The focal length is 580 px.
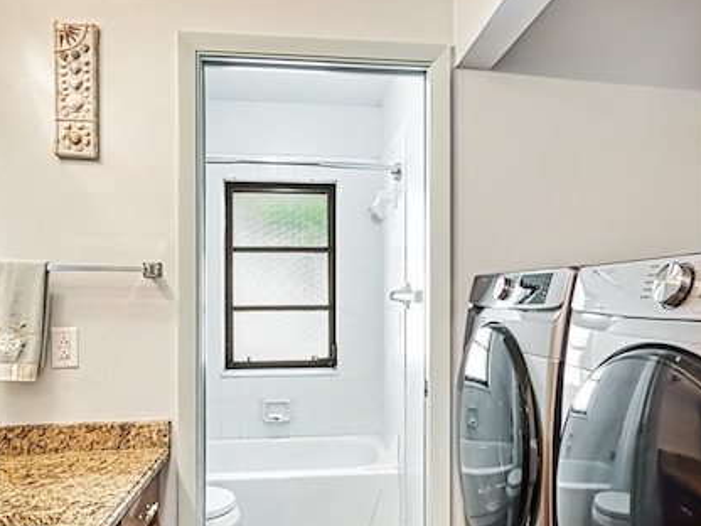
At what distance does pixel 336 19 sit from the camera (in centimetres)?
194

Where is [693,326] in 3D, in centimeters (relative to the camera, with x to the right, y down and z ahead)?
(50, 9, 83)

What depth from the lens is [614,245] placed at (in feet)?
6.53

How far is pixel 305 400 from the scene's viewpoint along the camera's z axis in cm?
373

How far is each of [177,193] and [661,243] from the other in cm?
166

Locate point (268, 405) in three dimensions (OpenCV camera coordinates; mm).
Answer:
(-524, 921, 3692)

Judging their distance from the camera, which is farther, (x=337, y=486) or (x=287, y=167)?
(x=287, y=167)

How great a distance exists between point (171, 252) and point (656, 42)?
5.98 feet

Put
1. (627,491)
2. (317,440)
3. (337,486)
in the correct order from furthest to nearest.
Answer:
(317,440) > (337,486) > (627,491)

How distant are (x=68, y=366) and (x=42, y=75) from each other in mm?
906

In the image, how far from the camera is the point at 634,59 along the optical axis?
2.05 meters

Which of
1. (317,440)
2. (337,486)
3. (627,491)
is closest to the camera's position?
(627,491)

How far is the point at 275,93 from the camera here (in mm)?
3564

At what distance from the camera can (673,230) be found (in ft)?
6.63

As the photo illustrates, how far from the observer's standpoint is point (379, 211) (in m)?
3.61

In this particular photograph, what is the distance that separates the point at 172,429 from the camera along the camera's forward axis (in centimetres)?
184

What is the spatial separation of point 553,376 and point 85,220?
1.47m

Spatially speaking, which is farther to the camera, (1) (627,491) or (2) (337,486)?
(2) (337,486)

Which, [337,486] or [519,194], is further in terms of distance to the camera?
[337,486]

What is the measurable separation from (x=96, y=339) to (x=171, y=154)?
2.07 feet

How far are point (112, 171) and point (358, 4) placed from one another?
3.16 feet

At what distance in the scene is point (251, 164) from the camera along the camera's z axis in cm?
372

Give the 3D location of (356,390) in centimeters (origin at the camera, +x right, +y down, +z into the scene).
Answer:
(4, 84, 376)
